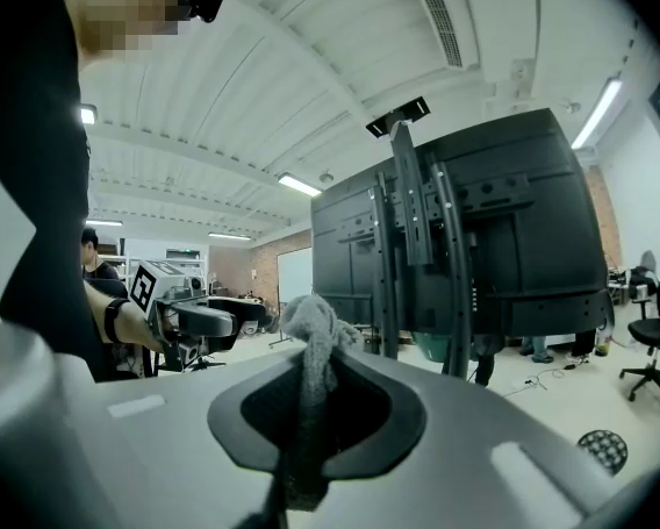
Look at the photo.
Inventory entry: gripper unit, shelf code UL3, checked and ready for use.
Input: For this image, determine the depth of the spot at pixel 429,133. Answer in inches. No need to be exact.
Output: 66
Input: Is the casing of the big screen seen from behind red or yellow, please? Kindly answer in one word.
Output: Black
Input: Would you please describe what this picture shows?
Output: A wide-angle view of a bright indoor workspace shows grey fabric at a gripper in the foreground, the back of a large screen on a stand, a person at the left with a device bearing a black-and-white square marker, and other people and equipment in the background.
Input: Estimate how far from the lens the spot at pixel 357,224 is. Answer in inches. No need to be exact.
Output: 26
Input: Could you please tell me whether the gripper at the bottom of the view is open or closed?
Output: The gripper appears to be closed on a piece of grey fabric.
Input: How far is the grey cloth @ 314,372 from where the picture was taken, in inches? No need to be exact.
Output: 3
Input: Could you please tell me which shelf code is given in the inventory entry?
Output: The shelf code given is UL3.
